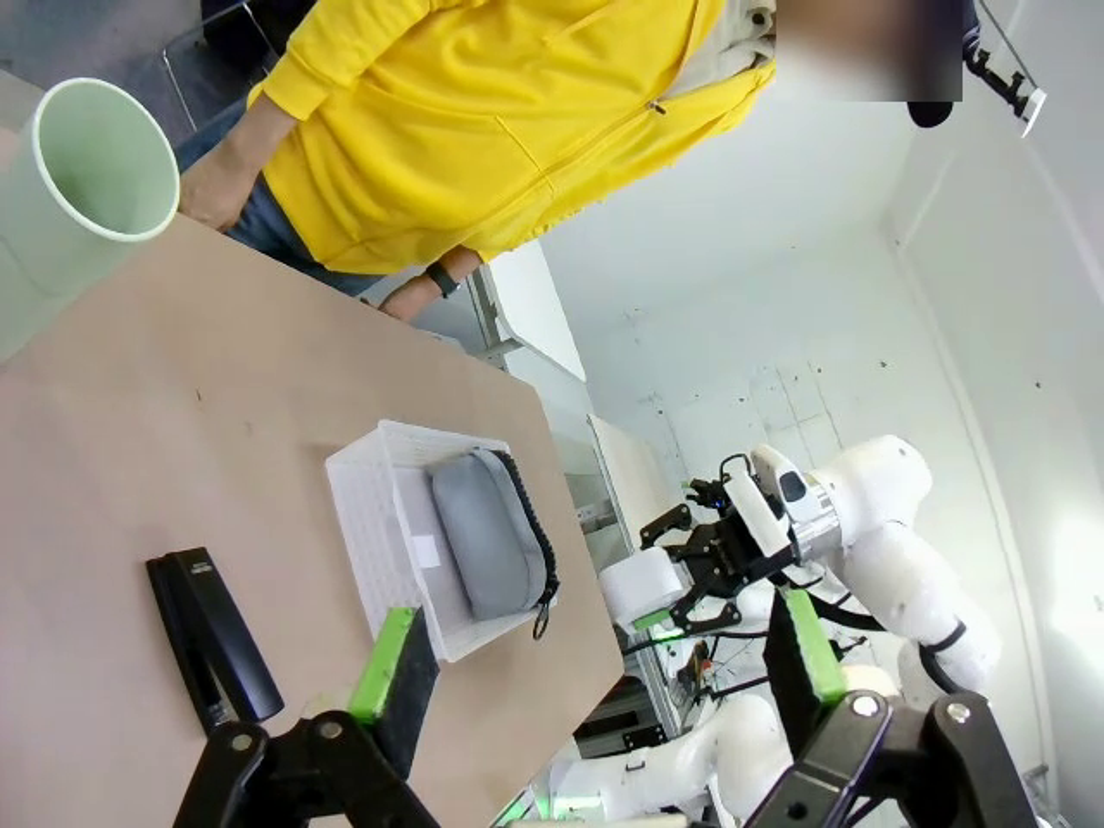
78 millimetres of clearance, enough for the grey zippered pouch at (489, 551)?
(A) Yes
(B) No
(B) No
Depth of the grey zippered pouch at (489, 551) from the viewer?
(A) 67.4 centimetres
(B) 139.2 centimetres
(A) 67.4 centimetres
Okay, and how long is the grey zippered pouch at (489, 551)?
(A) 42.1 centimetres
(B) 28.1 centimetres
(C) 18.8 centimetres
(C) 18.8 centimetres
